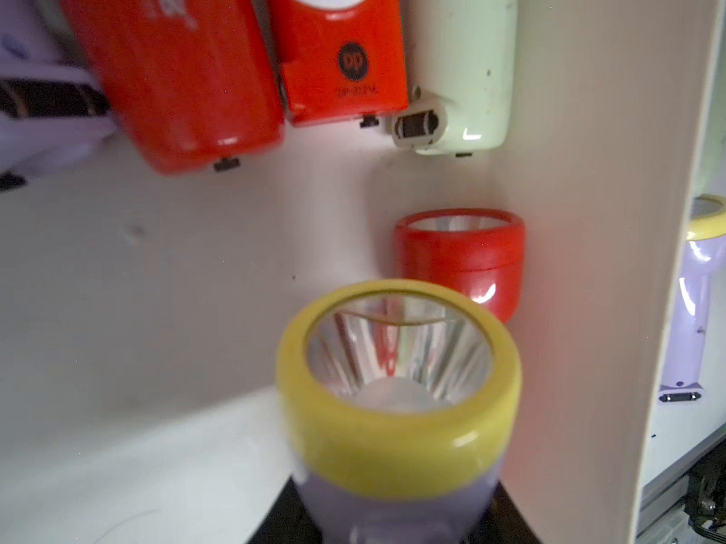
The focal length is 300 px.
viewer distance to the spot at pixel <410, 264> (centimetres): 9.7
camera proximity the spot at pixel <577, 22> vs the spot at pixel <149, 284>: spot at pixel <577, 22>
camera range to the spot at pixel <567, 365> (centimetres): 9.5
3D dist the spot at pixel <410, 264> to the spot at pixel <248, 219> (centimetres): 5.5
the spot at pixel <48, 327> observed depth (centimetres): 9.5
